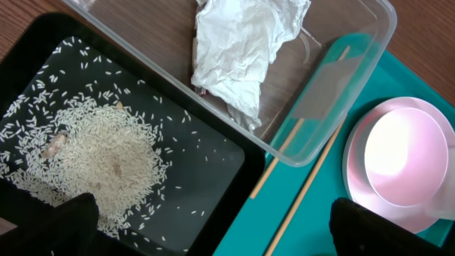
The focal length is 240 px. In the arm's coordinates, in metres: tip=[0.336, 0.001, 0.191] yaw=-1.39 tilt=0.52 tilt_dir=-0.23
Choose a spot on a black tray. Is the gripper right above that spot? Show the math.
Black tray: at (7, 202)
Going straight down, the gripper lands at: (179, 152)
Gap right in the picture ≈ -0.169 m
Gap up in the picture ≈ -0.046 m
Picture right, in the arm's axes = (cos(yaw), sin(yaw)) = (cos(-1.39), sin(-1.39)) = (0.180, -0.984)
Picture up, in the arm's axes = (-sin(yaw), cos(yaw)) = (0.984, 0.180)
Move = gap right × picture right + gap up × picture up = -0.169 × (0.180, -0.984) + (-0.046) × (0.984, 0.180) = (-0.076, 0.158) m
Goal = tip + move = (0.336, 0.001) + (-0.076, 0.158) = (0.260, 0.159) m
Length of the move = √((-0.076)² + 0.158²) = 0.175 m
Lined up (within 0.02 m)? 0.175 ≥ 0.02, so no
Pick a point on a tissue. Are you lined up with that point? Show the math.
Tissue: at (250, 17)
Going straight down, the gripper lands at: (179, 152)
Gap right in the picture ≈ 0.069 m
Gap up in the picture ≈ 0.145 m
Picture right, in the arm's axes = (cos(yaw), sin(yaw)) = (cos(-1.39), sin(-1.39)) = (0.180, -0.984)
Picture up, in the arm's axes = (-sin(yaw), cos(yaw)) = (0.984, 0.180)
Move = gap right × picture right + gap up × picture up = 0.069 × (0.180, -0.984) + 0.145 × (0.984, 0.180) = (0.155, -0.042) m
Goal = tip + move = (0.336, 0.001) + (0.155, -0.042) = (0.491, -0.041) m
Length of the move = √(0.155² + (-0.042)²) = 0.161 m
Lined up (within 0.02 m)? 0.161 ≥ 0.02, so no
